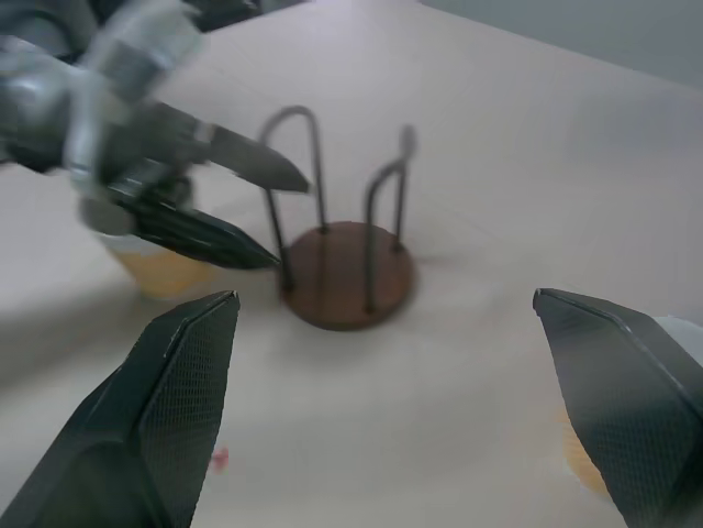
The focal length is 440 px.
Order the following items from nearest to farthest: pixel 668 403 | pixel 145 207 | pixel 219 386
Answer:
1. pixel 668 403
2. pixel 219 386
3. pixel 145 207

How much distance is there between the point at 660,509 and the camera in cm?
6.4

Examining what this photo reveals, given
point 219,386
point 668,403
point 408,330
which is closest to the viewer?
point 668,403

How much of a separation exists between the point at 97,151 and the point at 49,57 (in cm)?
6.6

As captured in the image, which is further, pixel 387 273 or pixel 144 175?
pixel 387 273

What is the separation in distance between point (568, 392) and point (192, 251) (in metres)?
0.190

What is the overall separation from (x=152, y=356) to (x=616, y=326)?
0.078 metres

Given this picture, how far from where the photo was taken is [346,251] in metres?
0.352

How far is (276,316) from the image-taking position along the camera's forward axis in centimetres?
32.1

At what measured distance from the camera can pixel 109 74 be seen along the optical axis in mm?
203

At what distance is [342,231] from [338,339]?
0.330 feet

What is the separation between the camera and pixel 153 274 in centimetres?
30.2

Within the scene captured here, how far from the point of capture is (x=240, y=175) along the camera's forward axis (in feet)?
0.931

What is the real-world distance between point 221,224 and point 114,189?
57 mm

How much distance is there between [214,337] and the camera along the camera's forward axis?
0.086m

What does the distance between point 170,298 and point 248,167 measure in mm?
124

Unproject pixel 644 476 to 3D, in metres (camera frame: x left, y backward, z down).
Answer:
(-0.046, -0.066, 0.033)

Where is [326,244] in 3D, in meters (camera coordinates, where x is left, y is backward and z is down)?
(0.016, -0.357, -0.016)

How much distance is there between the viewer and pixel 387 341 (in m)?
0.302

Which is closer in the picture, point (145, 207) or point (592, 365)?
point (592, 365)

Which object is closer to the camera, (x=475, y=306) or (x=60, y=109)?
(x=60, y=109)

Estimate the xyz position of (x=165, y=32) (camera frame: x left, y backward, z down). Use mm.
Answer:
(82, -194, -104)

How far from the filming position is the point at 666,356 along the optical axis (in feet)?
0.218
